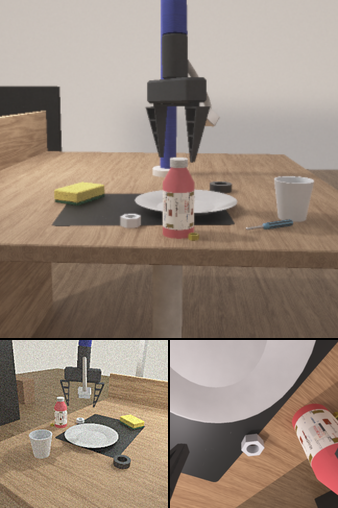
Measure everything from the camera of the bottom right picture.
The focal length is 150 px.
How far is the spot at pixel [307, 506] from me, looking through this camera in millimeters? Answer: 1870
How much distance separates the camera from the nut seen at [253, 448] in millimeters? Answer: 245
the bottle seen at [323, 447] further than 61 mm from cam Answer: Yes
